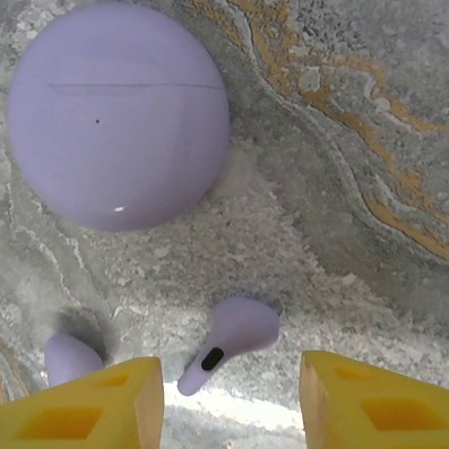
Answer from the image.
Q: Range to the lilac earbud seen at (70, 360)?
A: 11.4 centimetres.
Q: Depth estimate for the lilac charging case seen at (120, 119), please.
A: 8.9 centimetres.
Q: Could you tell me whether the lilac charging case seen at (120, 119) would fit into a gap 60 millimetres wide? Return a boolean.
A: True
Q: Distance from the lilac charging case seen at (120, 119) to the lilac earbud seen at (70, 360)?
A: 6.6 centimetres.
